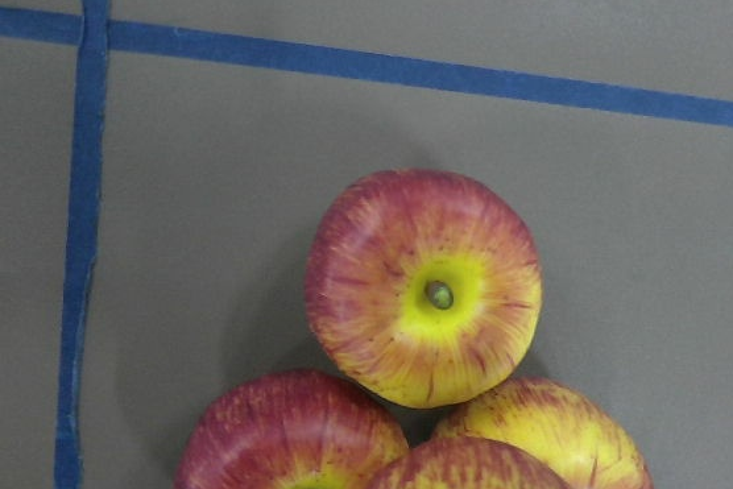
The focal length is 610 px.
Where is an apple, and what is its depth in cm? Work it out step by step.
Position in the image: (423, 277)
Opposite edges: (423, 169), (423, 407)
Size in the image = 407 − 169 = 238 px
Real size ≈ 6.6 cm
Distance = focal length × real size ÷ size in the image = 610 × 6.6 ÷ 238 = 16.9 cm
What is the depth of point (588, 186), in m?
0.229
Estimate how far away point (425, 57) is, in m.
0.216
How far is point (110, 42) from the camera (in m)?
0.200
